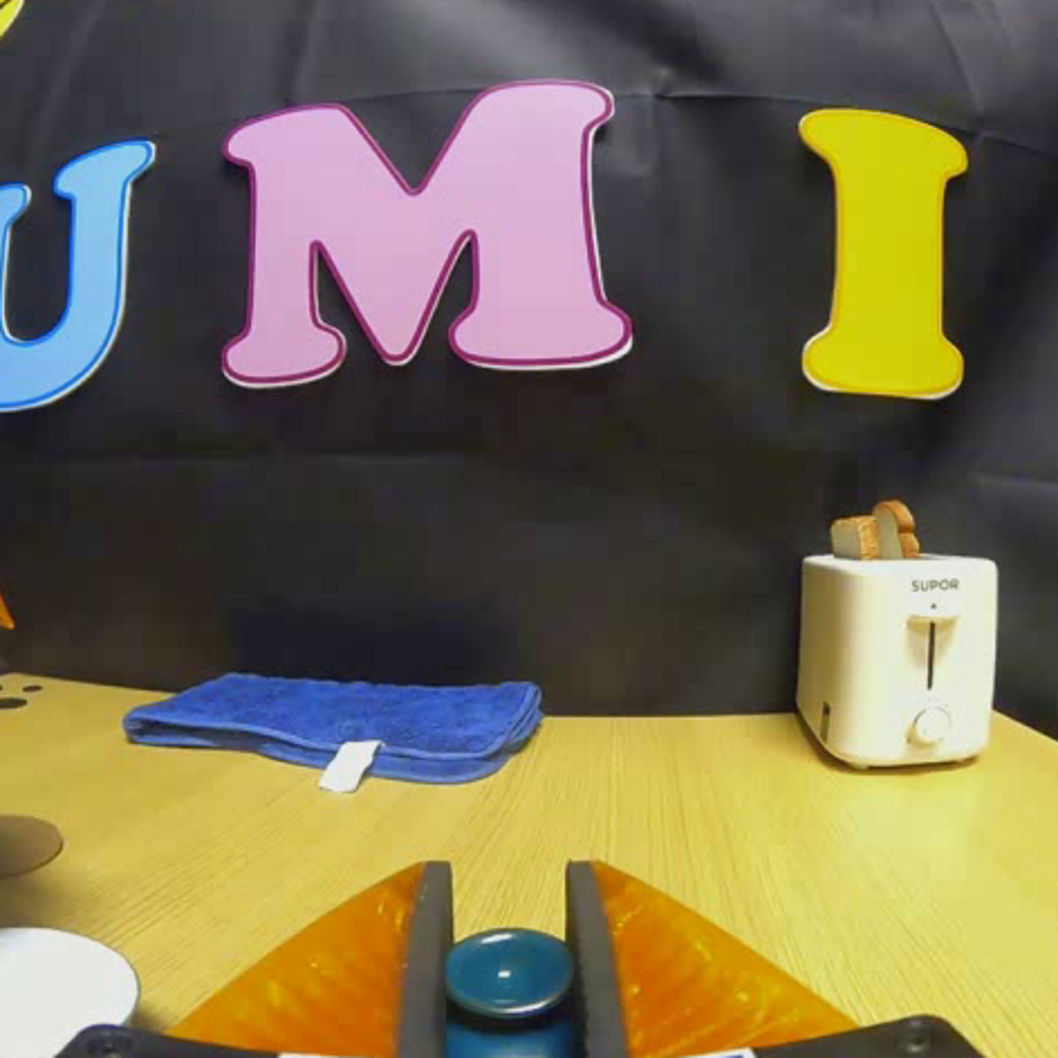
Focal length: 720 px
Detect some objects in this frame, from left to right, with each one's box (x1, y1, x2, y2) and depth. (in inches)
1. blue towel: [126, 672, 542, 782], 21.8 in
2. pink letter M: [224, 81, 632, 388], 21.8 in
3. white toaster: [796, 554, 997, 767], 16.8 in
4. yellow letter I: [800, 108, 966, 399], 21.3 in

